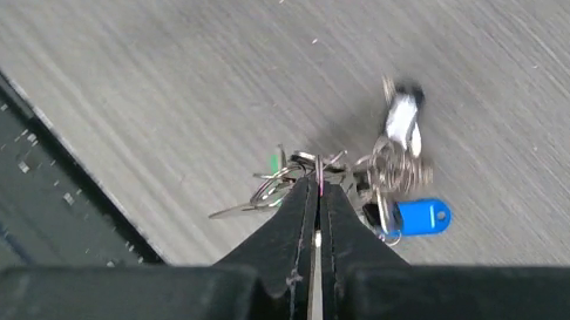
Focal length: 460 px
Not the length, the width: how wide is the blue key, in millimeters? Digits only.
23
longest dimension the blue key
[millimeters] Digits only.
33
